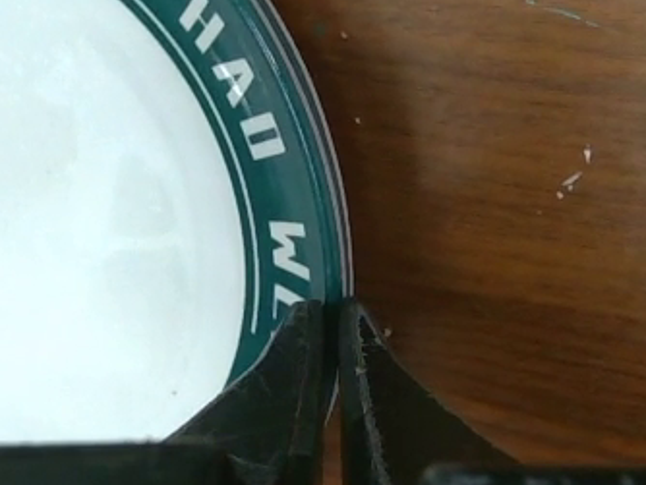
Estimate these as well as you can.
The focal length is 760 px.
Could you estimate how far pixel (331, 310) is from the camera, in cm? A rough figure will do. 15 cm
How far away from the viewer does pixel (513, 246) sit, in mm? 163 mm
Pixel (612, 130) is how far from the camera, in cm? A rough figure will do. 15 cm
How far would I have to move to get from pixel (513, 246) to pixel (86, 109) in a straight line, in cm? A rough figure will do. 10 cm
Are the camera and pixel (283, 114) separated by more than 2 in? yes
